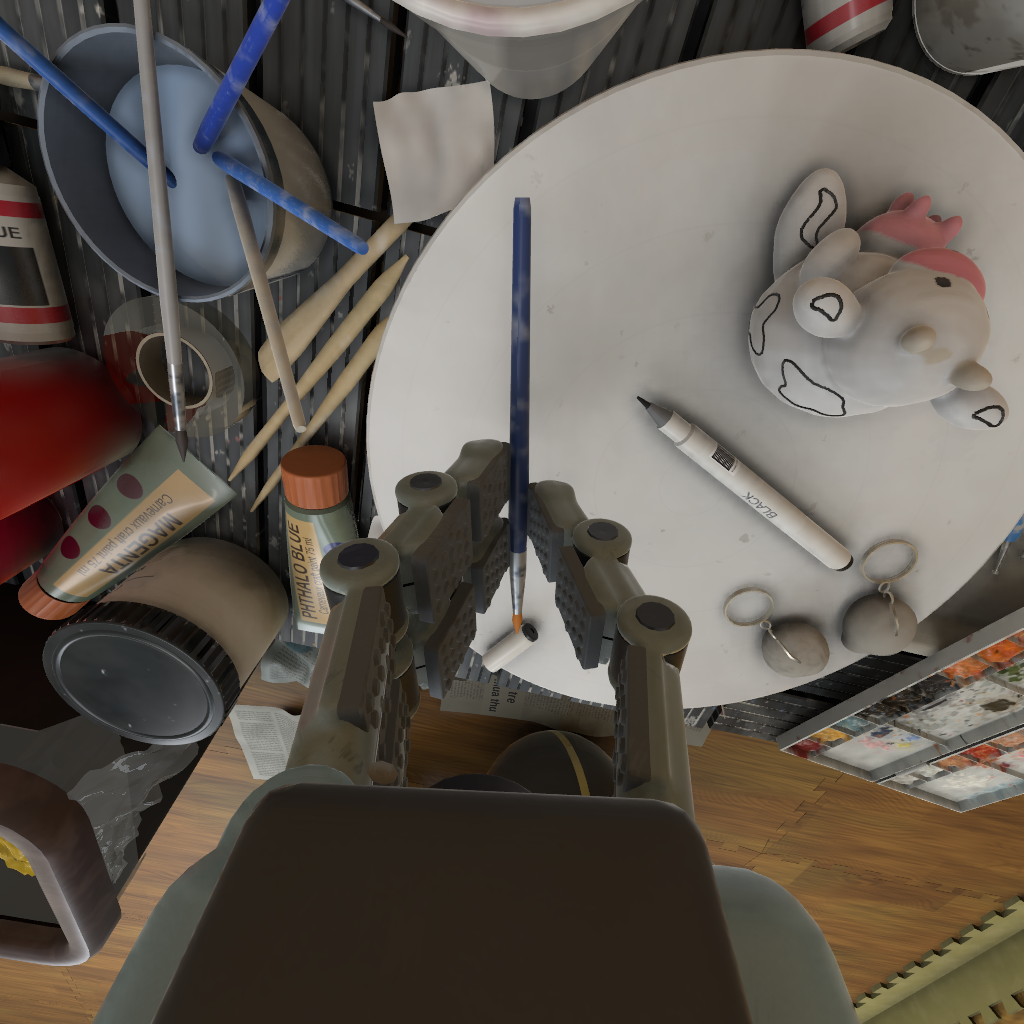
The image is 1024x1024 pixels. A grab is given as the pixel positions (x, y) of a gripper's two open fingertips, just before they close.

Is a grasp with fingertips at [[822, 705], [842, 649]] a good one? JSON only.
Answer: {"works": false, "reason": "misses"}

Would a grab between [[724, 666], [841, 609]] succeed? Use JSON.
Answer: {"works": false, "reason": "blocked"}

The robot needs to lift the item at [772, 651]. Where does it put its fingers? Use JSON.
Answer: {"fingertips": [[770, 687], [809, 585]]}

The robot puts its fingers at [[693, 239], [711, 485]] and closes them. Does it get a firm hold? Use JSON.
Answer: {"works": false, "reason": "misses"}

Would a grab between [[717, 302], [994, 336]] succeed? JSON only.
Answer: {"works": true}

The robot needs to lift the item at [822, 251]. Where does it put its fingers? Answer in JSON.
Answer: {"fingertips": [[776, 433], [984, 175]]}

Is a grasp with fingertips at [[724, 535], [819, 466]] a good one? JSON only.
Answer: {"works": true}

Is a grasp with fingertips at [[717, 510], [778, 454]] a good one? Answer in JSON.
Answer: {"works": true}

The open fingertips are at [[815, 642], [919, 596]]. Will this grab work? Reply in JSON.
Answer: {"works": false, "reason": "blocked"}

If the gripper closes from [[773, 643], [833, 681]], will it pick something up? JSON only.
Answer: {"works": false, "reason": "misses"}

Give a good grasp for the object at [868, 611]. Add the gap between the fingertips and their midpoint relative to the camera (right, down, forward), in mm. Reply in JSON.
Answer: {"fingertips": [[877, 667], [889, 546]], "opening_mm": 78, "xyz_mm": [181, 49, 238]}

